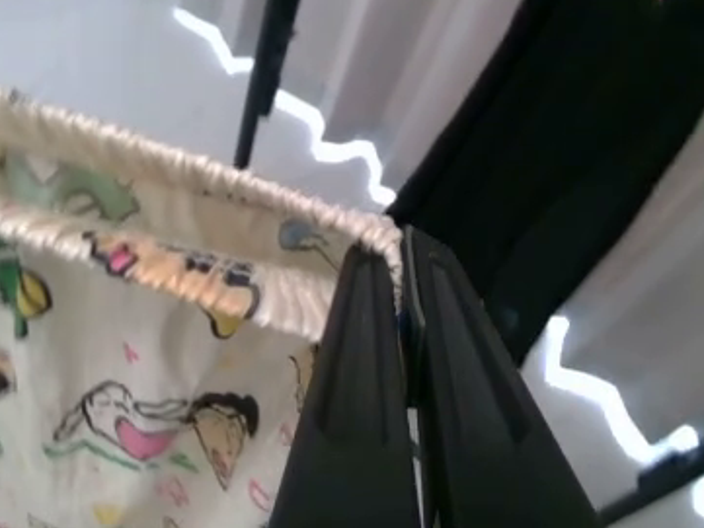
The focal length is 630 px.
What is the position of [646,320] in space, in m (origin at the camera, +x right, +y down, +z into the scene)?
(0.635, 0.122, 1.359)

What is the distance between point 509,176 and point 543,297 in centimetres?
13.9

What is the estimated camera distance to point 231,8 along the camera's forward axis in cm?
169.4

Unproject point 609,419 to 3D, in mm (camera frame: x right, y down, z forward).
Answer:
(545, 331, 1331)

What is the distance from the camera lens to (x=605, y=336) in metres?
1.434

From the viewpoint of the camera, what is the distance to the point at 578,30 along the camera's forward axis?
556 mm

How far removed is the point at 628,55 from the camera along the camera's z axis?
0.500 metres

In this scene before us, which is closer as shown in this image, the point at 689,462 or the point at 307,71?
the point at 689,462

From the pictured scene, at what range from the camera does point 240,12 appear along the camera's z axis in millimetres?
1674

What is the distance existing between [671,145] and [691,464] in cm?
41.1

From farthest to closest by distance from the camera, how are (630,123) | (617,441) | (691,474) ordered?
(617,441), (691,474), (630,123)

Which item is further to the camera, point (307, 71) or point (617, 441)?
point (307, 71)

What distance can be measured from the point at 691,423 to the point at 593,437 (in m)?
0.266

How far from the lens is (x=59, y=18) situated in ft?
5.044

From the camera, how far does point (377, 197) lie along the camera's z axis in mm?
1516

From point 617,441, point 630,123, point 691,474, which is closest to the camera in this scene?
point 630,123

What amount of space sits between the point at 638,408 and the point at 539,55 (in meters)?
1.028

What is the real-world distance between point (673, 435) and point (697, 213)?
1.600ft

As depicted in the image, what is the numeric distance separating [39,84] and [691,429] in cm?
162.5

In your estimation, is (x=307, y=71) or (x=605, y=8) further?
(x=307, y=71)

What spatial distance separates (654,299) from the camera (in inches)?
52.10

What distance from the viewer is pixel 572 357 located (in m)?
1.408

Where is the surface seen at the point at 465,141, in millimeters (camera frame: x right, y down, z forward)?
(130, -142, 731)
